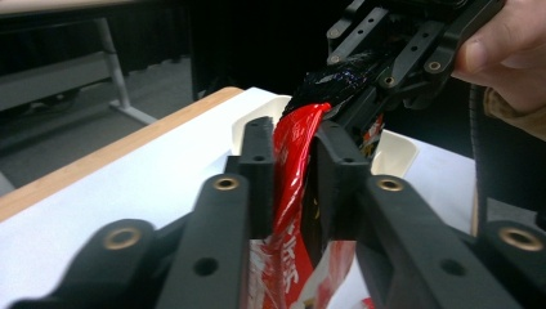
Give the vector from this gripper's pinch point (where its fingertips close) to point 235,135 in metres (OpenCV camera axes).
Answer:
(-0.060, -0.023, 0.298)

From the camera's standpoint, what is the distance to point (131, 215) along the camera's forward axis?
36.8 centimetres

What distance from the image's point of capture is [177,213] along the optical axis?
0.376m

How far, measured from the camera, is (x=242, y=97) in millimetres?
664

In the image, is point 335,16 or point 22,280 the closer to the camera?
point 22,280

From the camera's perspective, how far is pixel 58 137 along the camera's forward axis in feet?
5.225

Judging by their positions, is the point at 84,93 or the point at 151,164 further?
the point at 84,93

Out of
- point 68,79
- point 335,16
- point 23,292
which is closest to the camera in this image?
point 23,292

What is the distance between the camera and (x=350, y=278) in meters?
0.315

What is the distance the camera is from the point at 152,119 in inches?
67.81

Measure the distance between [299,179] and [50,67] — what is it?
1.832 metres

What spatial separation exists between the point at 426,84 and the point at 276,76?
1323 mm

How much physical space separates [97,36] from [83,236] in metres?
2.074

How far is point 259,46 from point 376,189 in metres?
1.446

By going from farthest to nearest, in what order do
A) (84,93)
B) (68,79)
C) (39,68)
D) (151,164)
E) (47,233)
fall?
1. (84,93)
2. (68,79)
3. (39,68)
4. (151,164)
5. (47,233)

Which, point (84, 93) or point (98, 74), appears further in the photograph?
point (84, 93)

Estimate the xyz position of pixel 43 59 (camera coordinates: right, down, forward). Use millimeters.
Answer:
(-1413, -585, 1705)

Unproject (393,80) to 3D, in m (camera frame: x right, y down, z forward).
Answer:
(0.062, -0.038, 0.143)

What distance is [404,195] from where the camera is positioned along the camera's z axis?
0.071 meters

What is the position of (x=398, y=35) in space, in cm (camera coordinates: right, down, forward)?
(7.8, -7.4, 17.2)

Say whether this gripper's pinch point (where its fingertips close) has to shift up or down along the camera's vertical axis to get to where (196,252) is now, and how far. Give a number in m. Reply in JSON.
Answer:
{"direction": "down", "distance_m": 0.022}

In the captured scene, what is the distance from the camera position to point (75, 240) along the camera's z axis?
0.334 m

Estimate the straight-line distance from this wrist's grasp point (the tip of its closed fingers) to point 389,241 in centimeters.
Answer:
5.7

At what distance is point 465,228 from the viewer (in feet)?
1.255

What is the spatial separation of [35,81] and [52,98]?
47.6cm

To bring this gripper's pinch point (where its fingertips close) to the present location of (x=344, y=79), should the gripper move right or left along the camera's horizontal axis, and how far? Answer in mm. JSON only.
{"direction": "right", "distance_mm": 31}

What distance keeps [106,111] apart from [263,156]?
2.101 metres
